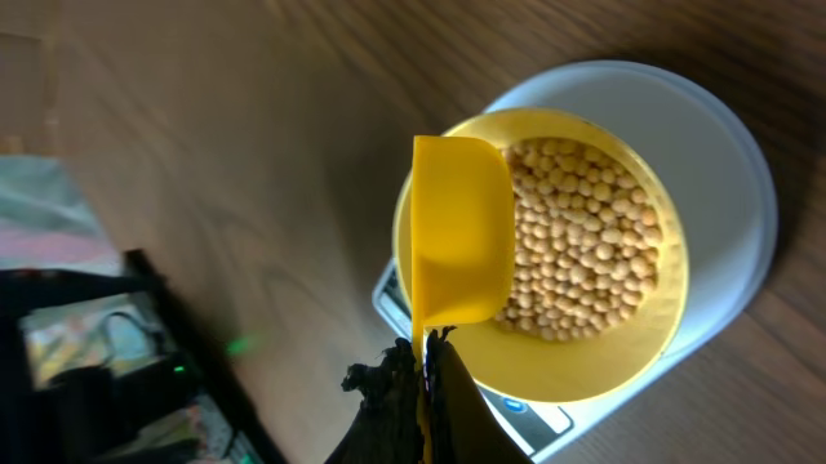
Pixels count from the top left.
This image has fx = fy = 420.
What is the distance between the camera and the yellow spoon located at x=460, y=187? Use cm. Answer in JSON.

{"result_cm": 11.9}

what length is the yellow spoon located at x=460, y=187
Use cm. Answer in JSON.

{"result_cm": 5.4}

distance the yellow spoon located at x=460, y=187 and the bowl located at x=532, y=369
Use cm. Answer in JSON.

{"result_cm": 10.7}

